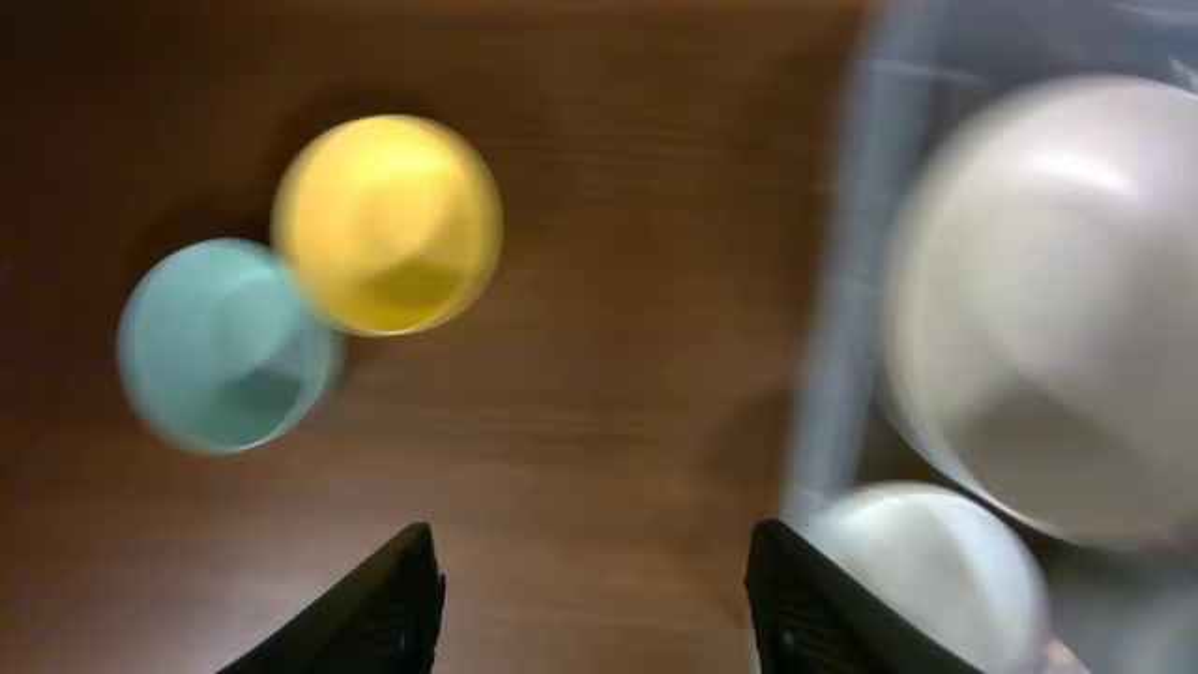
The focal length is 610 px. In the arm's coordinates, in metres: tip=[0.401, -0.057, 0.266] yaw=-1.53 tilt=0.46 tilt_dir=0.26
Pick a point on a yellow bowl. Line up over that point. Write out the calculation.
Yellow bowl: pixel (388, 214)
Going straight down, the gripper lands at: (646, 390)
Gap right in the picture ≈ -0.163 m
Gap up in the picture ≈ 0.108 m
Picture right, in the arm's axes = (cos(yaw), sin(yaw)) = (cos(-1.53), sin(-1.53)) = (0.041, -0.999)
Picture up, in the arm's axes = (-sin(yaw), cos(yaw)) = (0.999, 0.041)
Move = gap right · picture right + gap up · picture up = -0.163 · (0.041, -0.999) + 0.108 · (0.999, 0.041) = (0.101, 0.167) m
Goal = tip + move = (0.401, -0.057) + (0.101, 0.167) = (0.502, 0.110) m
Distance to move = √(0.101² + 0.167²) = 0.195 m
Lined up already (within 0.02 m)? 0.195 ≥ 0.02, so no
